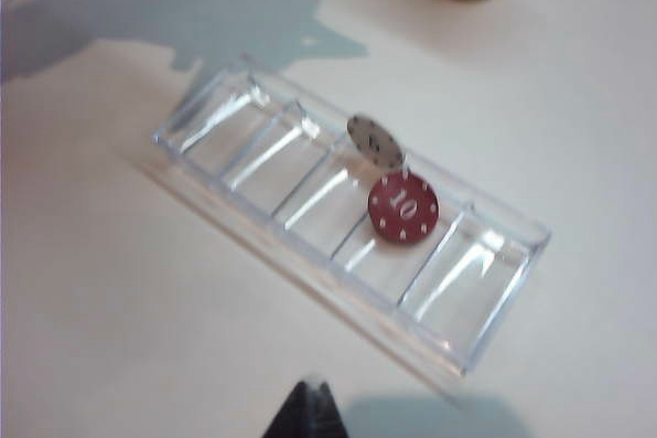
Where is the red chip left-right relative to the gripper fingers, and how far? Answer in a sentence. I'd say 0.029 m right.
How far in front of the tool tip does the red chip sit along the gripper's pointing direction, ignoring sideways offset? Tell me briefly. 0.159 m from the fingertips.
